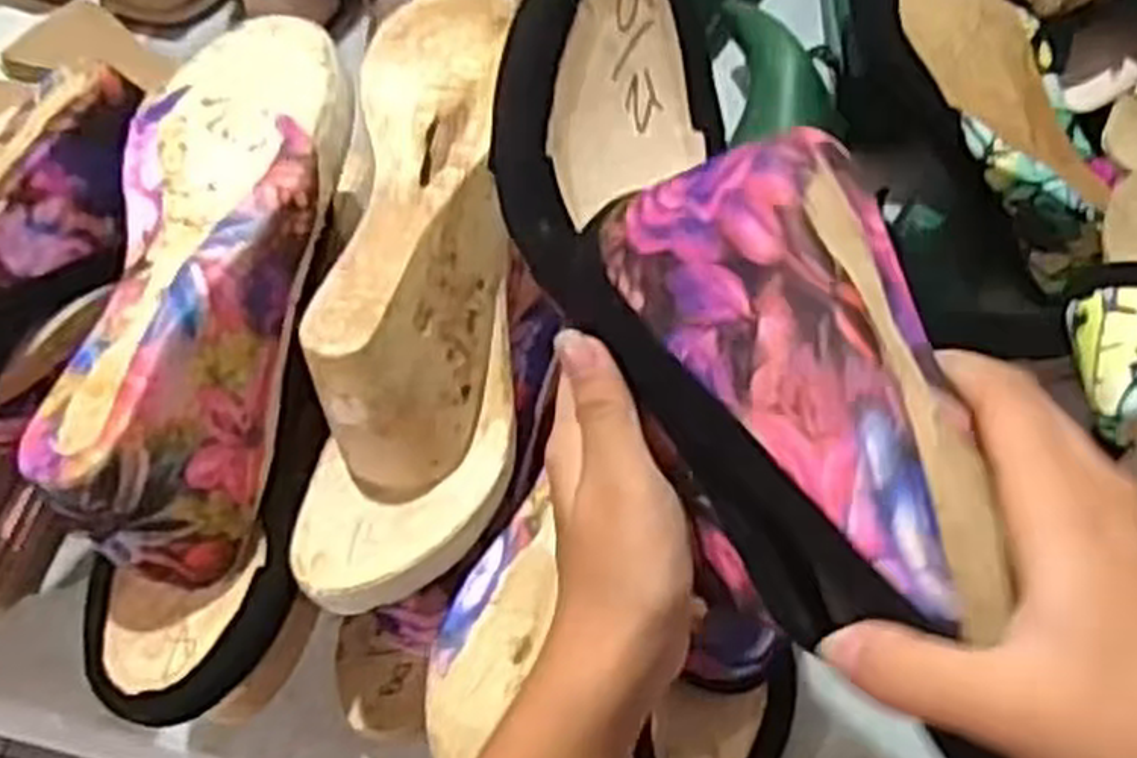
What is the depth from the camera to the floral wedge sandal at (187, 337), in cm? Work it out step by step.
Edges: (263, 16), (129, 569)
True size parallel to the image plane ~ 23.3 cm
Size in the image = sqrt((263 - 129)**2 + (569 - 16)**2) = 569 px
Focal length ~ 1130 px
Depth = focal length * true size / size in the image = 1130 * 23.3 / 569 = 46.3 cm
